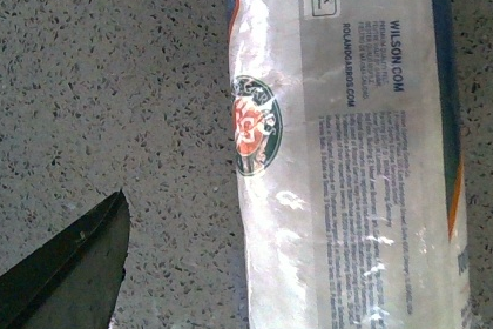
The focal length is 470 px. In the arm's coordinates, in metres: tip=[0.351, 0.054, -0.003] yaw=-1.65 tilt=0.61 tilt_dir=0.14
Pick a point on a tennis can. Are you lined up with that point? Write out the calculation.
Tennis can: at (345, 111)
Going straight down, the gripper lands at: (320, 193)
Gap right in the picture ≈ 0.007 m
Gap up in the picture ≈ 0.023 m
Picture right, in the arm's axes = (cos(yaw), sin(yaw)) = (cos(-1.65), sin(-1.65)) = (-0.079, -0.997)
Picture up, in the arm's axes = (-sin(yaw), cos(yaw)) = (0.997, -0.079)
Move = gap right * picture right + gap up * picture up = 0.007 * (-0.079, -0.997) + 0.023 * (0.997, -0.079) = (0.022, -0.009) m
Goal = tip + move = (0.351, 0.054) + (0.022, -0.009) = (0.373, 0.045) m
Distance to move = sqrt(0.022^2 + (-0.009)^2) = 0.024 m
Lined up (within 0.02 m)? 0.024 >= 0.02, so no
